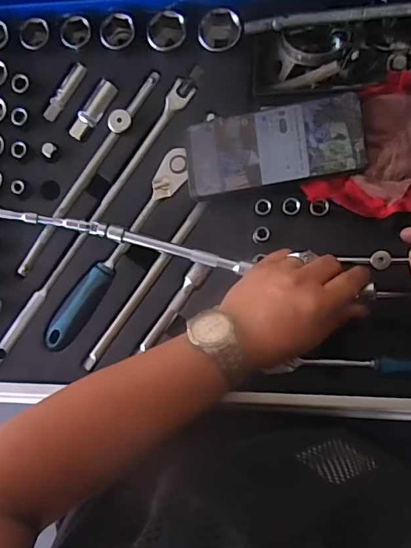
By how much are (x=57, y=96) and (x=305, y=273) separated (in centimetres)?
31.9

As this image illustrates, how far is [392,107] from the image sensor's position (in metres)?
0.46

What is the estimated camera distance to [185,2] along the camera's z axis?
0.49m

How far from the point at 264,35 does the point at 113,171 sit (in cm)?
19.3

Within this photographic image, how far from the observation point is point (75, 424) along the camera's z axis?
13.09 inches

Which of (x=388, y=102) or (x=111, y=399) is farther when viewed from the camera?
(x=388, y=102)

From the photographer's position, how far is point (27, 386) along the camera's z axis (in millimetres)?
467

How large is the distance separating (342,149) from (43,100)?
0.997 feet

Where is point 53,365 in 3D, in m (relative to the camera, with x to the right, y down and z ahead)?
(-0.161, 0.100, 0.465)

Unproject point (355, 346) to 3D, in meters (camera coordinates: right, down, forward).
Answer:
(0.147, 0.077, 0.456)

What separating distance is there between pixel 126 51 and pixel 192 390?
1.147 ft

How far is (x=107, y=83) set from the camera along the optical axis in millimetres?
496

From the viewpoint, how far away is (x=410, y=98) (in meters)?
0.46

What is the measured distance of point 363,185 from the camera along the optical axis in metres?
0.44

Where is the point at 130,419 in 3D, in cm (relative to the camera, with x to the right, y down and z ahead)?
(-6.1, 11.9, 35.0)

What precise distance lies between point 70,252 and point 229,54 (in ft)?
0.82

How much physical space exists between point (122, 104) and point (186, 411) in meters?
0.32

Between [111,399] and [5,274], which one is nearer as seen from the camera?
[111,399]

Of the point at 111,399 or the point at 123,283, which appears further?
the point at 123,283

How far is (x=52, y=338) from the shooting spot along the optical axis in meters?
0.46

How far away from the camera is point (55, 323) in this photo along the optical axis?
18.38 inches
